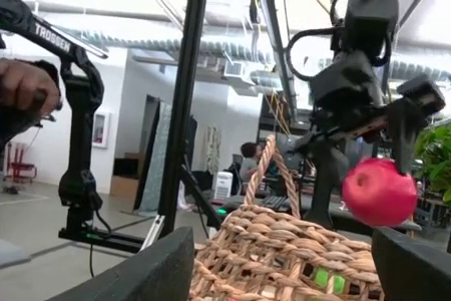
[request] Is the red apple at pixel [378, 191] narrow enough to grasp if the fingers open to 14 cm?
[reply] Yes.
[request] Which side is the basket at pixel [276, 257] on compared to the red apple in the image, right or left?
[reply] Left.
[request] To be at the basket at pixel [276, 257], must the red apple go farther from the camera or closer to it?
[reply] Closer.
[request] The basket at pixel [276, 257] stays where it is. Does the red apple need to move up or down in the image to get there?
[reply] Down.
